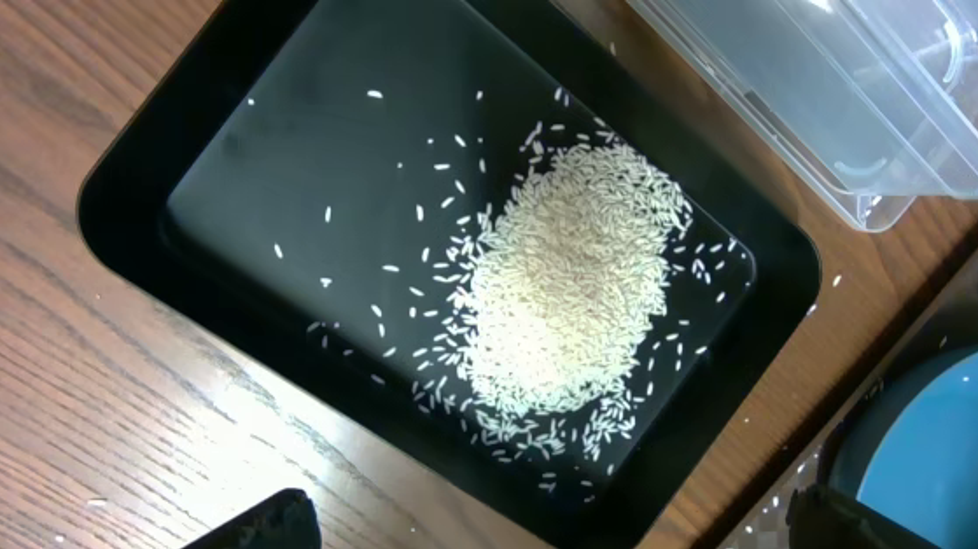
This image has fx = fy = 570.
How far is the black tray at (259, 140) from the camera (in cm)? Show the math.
Physical size: about 27.4 cm
Opposite edges: (189, 46), (742, 398)
Apparent size = sqrt((742 - 189)^2 + (398 - 46)^2) = 656 px
Distance from the camera = focal length * physical size / apparent size = 570 * 27.4 / 656 = 23.8 cm
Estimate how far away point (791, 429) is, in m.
0.326
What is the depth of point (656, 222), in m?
0.289
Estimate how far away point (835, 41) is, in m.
0.212
